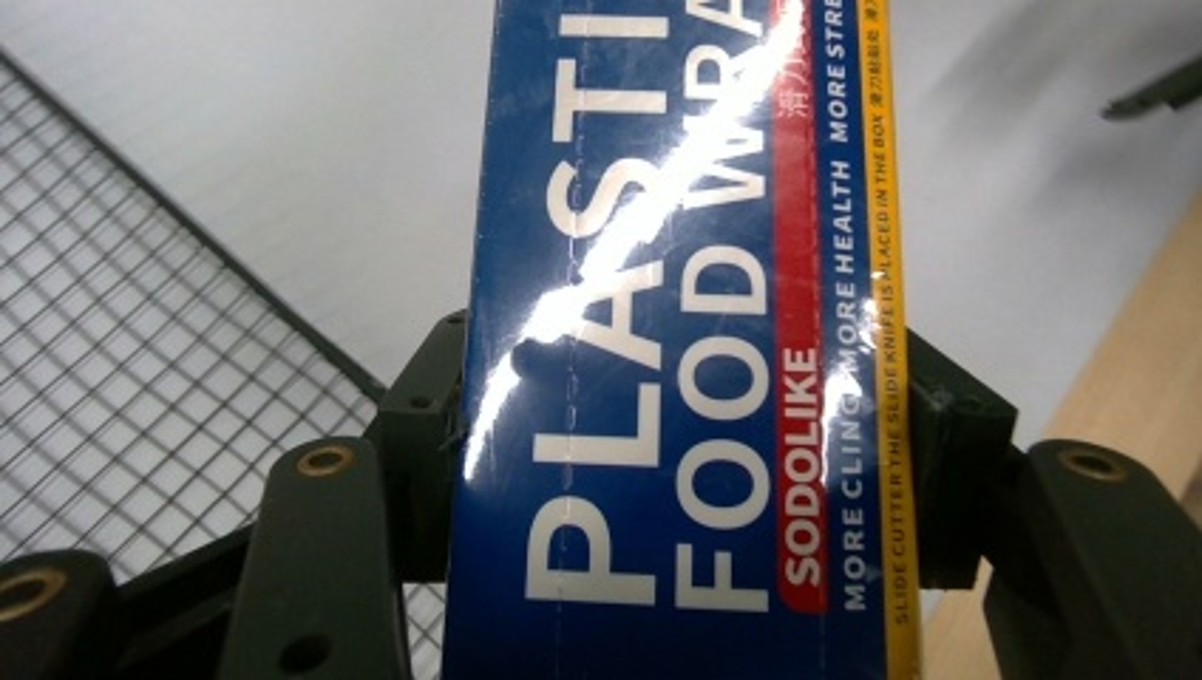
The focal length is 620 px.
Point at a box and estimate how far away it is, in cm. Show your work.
Position in the image: (681, 369)
Opposite edges: (469, 339), (902, 339)
Apparent span = 902 - 469 = 433 px
Real span: about 5.3 cm
Depth = focal length * real span / apparent span = 620 * 5.3 / 433 = 7.6 cm
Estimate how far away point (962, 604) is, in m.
0.250
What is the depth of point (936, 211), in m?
0.283
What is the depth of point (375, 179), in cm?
26.7
